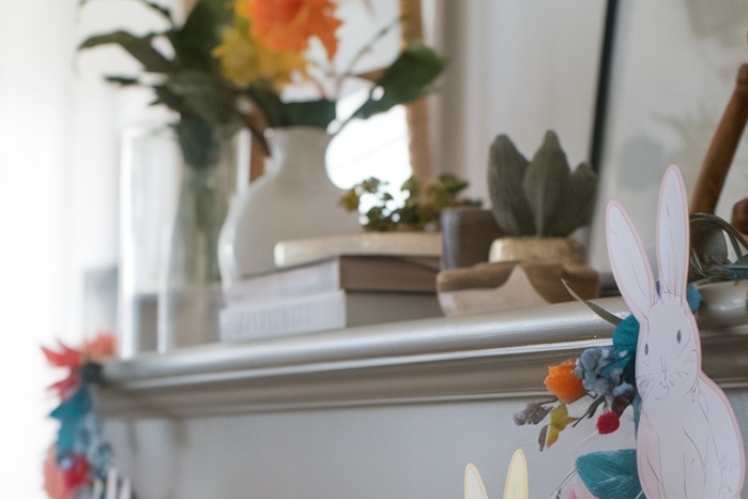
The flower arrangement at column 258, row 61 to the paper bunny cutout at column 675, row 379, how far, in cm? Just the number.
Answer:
126.0
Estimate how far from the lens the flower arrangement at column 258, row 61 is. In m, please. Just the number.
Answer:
3.050
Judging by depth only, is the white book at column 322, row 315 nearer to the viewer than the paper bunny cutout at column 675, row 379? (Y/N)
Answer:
N.
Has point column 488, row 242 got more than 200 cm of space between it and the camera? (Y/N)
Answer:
Y.
